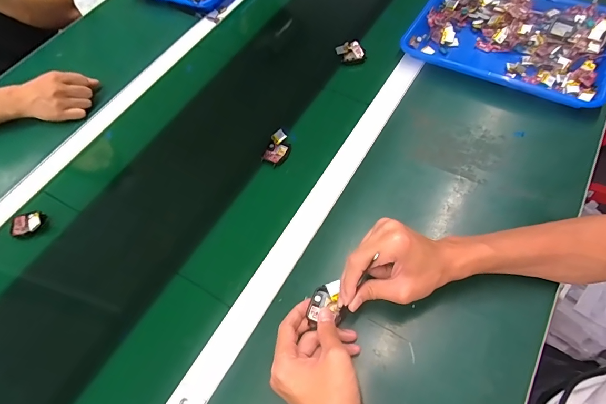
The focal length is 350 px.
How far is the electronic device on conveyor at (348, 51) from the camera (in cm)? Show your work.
Edge pixels: (335, 52), (364, 52)
Actual size ≈ 5.3 cm
Apparent size = 364 - 335 = 29 px
Depth = focal length · actual size / apparent size = 350 · 5.3 / 29 = 64.0 cm
